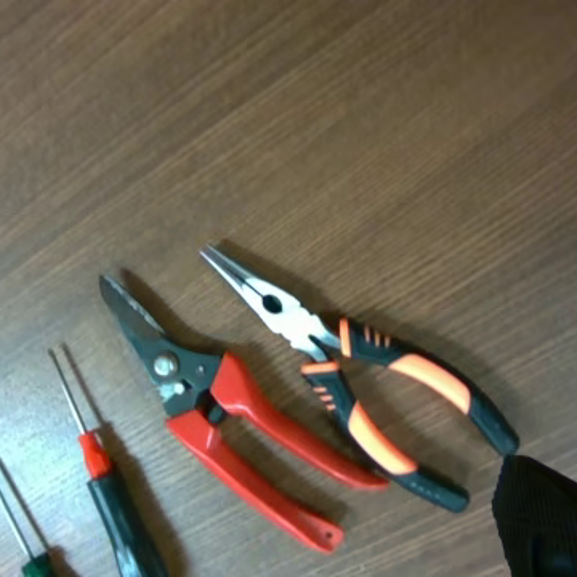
<question>How far ahead along the tool axis is the orange-handled pliers at column 428, row 375 from the TCP (cm)?</question>
<answer>11.7 cm</answer>
<question>how far left-right is the orange-handled pliers at column 428, row 375 relative to the hand
In cm, please.</question>
<answer>8.0 cm to the right</answer>
